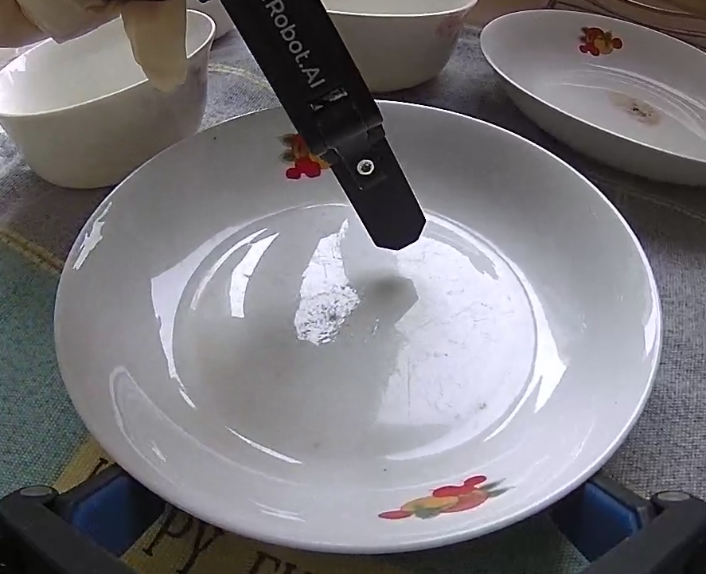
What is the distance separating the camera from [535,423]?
145 millimetres

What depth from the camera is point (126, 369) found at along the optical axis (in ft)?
0.474

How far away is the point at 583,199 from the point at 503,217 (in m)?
0.031

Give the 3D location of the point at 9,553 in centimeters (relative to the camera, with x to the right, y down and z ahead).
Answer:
(-5.4, 4.1, 7.5)

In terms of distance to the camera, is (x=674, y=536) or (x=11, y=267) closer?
(x=674, y=536)

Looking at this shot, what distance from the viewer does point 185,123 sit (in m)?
0.235

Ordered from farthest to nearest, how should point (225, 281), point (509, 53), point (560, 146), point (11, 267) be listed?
1. point (509, 53)
2. point (560, 146)
3. point (11, 267)
4. point (225, 281)

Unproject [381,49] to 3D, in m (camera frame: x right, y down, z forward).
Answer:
(0.013, -0.113, 0.267)

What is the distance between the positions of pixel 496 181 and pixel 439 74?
135mm

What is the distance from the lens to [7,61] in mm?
364

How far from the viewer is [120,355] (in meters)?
0.147

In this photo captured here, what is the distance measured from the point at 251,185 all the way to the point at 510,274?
100mm

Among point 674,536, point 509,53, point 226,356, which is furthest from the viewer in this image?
point 509,53

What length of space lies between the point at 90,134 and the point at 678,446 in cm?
23.1

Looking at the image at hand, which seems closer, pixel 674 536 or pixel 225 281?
pixel 674 536

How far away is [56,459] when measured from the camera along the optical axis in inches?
6.07

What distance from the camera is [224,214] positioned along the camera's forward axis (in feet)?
0.697

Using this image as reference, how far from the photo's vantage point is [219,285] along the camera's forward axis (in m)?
0.186

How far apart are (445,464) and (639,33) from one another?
0.331 m

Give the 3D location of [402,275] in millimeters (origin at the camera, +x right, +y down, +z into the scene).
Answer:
(16, -4, 198)

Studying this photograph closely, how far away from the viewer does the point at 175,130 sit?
23.2 centimetres

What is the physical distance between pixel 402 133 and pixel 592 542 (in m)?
0.171

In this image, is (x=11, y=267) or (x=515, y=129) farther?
(x=515, y=129)
